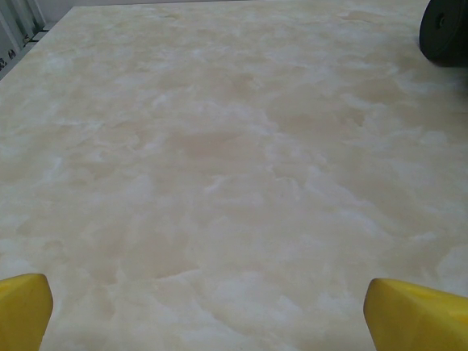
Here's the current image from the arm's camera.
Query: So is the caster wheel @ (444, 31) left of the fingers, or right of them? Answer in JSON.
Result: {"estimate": "right"}
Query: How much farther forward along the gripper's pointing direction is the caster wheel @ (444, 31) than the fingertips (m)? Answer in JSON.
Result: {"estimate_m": 0.215}
